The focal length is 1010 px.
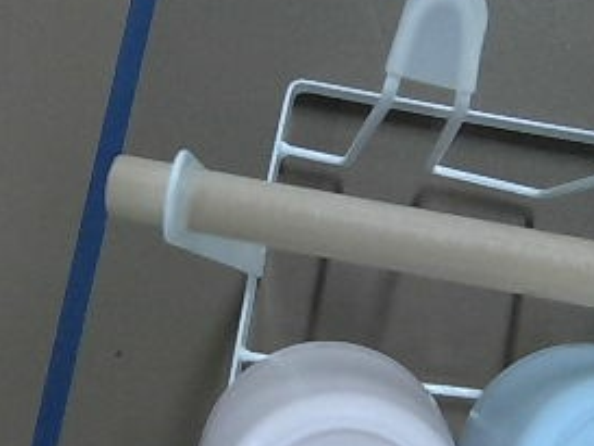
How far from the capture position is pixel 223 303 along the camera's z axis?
1.247 ft

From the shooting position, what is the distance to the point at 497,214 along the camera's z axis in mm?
376

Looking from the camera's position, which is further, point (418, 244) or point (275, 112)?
point (275, 112)

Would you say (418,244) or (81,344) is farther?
(81,344)

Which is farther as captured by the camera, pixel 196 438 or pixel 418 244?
pixel 196 438

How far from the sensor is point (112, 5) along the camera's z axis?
1.306 feet

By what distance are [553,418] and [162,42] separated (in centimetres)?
23.7

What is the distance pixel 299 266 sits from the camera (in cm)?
38.0

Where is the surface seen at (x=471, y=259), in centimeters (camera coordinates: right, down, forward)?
(3.6, 0.8, 20.5)

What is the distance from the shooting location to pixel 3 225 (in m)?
0.39

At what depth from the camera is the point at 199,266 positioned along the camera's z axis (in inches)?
15.07

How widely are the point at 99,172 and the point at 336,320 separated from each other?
0.354 feet

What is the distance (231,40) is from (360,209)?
0.650 feet

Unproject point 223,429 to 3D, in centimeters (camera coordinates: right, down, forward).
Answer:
(-1.8, 5.1, 24.9)

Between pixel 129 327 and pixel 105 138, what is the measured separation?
74 mm

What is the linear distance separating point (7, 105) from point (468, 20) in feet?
0.75

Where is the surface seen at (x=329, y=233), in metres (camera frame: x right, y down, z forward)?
(0.007, 0.002, 0.209)

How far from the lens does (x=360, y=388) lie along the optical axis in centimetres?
22.6

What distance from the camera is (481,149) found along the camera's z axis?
0.38 metres

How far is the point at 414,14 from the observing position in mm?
228

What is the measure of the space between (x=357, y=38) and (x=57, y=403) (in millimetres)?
180
